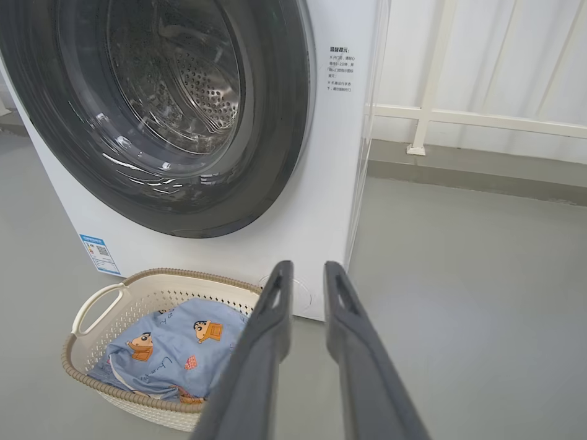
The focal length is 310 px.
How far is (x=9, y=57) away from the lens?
1.327 ft

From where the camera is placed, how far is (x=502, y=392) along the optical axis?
49.1 centimetres

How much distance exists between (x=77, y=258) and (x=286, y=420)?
2.088ft

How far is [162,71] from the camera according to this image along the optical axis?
46.4 cm

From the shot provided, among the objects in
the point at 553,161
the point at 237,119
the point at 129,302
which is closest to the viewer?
the point at 237,119

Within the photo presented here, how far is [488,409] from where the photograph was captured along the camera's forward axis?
46.9cm

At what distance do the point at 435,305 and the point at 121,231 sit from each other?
65.7cm

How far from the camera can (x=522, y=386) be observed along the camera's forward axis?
0.498 metres

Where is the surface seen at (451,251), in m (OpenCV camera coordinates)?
(0.410, 0.083, 0.791)

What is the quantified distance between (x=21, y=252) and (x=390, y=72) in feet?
3.960

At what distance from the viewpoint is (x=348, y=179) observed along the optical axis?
0.397 m

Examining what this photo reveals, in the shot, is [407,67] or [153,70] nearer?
[153,70]

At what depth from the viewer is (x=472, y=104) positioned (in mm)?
1025

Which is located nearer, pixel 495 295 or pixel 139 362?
pixel 139 362

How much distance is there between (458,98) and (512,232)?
1.600 ft

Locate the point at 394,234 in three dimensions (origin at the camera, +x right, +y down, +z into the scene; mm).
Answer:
(278, 40, 847)

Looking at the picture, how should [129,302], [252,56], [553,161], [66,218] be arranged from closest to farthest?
[252,56]
[129,302]
[66,218]
[553,161]

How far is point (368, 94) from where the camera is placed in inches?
13.50

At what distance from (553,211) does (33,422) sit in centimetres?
137.3

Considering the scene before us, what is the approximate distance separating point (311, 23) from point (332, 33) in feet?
0.080

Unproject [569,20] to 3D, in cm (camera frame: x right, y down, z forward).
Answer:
(79.4, -57.5, 82.6)

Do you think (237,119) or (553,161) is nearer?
(237,119)

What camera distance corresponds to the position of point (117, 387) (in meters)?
0.407
